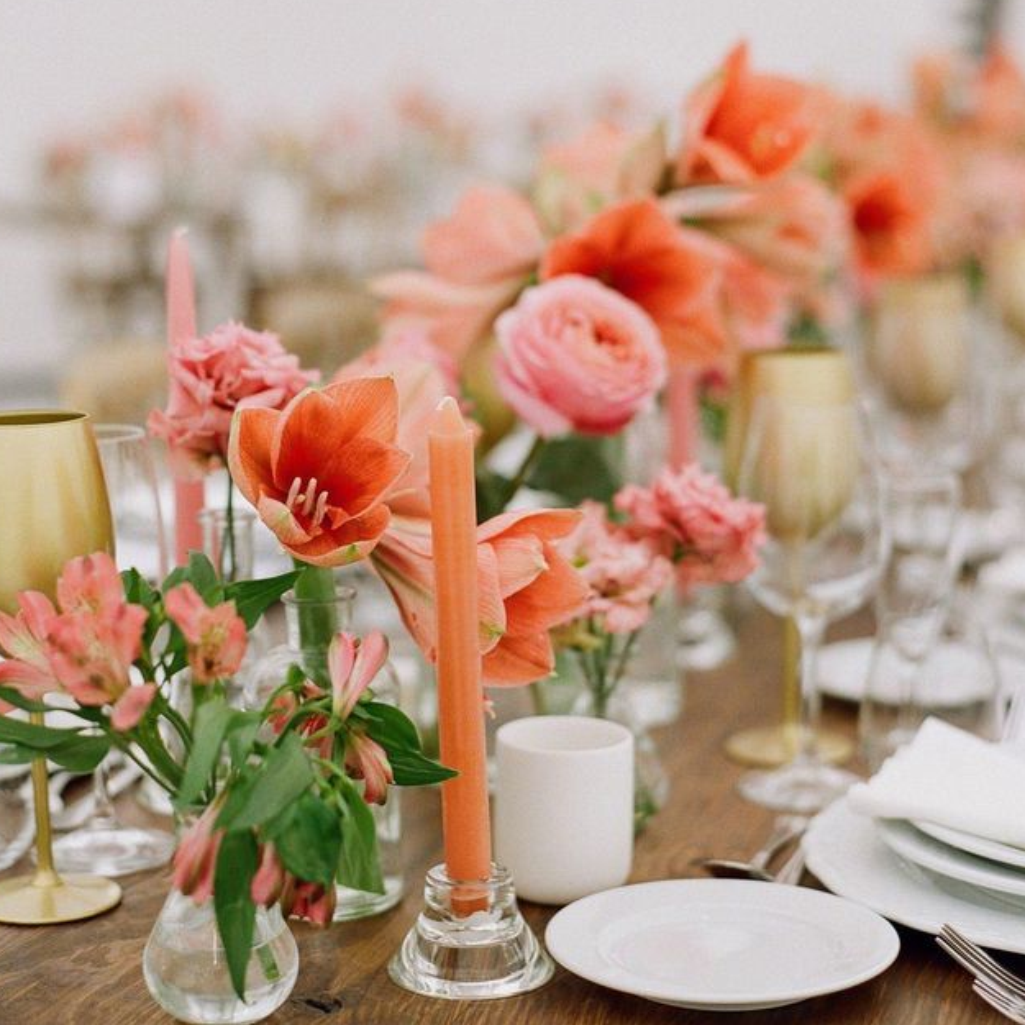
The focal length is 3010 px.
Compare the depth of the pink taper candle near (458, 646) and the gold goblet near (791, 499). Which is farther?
the gold goblet
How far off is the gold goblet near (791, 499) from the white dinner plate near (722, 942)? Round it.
~0.3 m
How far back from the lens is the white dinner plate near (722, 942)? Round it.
~1.4 m
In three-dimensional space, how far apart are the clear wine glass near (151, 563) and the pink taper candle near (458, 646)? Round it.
~0.3 m
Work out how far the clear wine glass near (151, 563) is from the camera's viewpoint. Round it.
~1.5 m
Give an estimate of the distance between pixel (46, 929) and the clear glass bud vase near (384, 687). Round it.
~0.2 m
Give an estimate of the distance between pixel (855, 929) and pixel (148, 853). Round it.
~0.4 m
